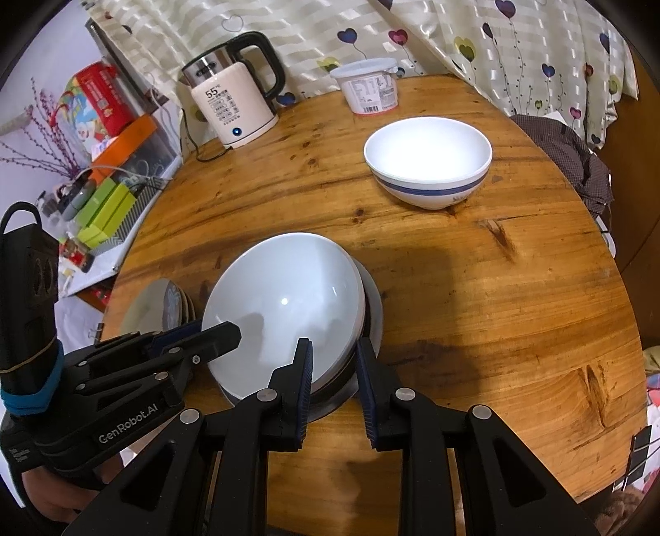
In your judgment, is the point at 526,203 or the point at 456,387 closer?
the point at 456,387

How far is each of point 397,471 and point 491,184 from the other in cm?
26.7

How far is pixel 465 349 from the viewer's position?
0.150 meters

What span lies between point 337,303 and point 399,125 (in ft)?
0.602

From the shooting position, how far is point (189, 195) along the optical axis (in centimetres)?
42.7

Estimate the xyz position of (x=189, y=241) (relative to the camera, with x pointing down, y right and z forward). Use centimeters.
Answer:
(-5.8, -20.9, 33.5)

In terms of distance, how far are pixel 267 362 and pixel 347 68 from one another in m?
0.452

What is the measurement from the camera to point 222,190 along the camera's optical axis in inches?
14.95

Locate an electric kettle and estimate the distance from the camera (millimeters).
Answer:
(235,103), 391 millimeters

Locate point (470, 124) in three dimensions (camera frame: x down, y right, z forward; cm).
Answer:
(-22.4, 20.3, 27.3)

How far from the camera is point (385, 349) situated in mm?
171

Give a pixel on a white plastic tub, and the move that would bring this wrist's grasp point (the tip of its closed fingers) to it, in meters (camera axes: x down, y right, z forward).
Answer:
(371, 85), offset (-0.339, 0.065, 0.175)

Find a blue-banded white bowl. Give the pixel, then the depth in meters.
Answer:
(429,165), 0.216 meters

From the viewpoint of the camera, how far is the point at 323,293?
0.176m

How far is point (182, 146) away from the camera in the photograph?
0.565 m

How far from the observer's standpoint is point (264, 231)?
11.03 inches

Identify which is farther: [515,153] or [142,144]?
[142,144]

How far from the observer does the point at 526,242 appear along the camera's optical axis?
168 mm

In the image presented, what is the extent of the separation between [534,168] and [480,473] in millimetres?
310

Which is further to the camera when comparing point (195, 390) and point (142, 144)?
point (142, 144)
